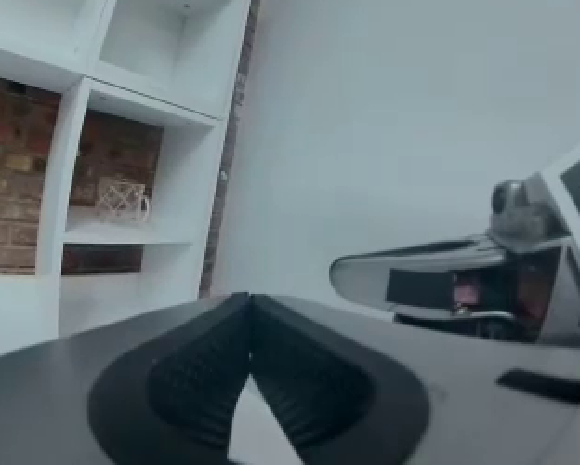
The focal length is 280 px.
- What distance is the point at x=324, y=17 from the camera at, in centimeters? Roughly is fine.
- 76 centimeters
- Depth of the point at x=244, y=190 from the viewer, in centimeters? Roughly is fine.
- 98 centimeters
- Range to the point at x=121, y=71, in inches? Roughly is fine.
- 14 inches
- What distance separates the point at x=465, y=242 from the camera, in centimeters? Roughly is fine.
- 18 centimeters
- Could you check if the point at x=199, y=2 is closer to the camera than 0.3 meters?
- Nope
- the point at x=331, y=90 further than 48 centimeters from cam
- Yep
